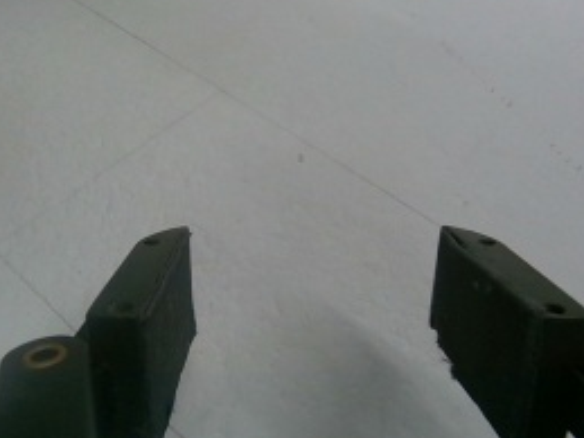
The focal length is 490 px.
Judging from the image, how far is the surface at <192, 421> from the surface at <456, 281>? In mm, please. Leave out the unit.
67
What's the distance between the surface at <71, 59> and the surface at <463, 285>? In mm, please. Leave out the unit.
165
Determine whether the surface at <71, 59> is positioned at a distance of less than 300 mm from the camera.
Yes.
Is the surface at <463, 285> nearer to the camera than the surface at <510, 95>, or the other way round?
surface at <463, 285>
Give the depth of the surface at <192, 421> relative to the camera. In mm, please. Leave out the unit.
111
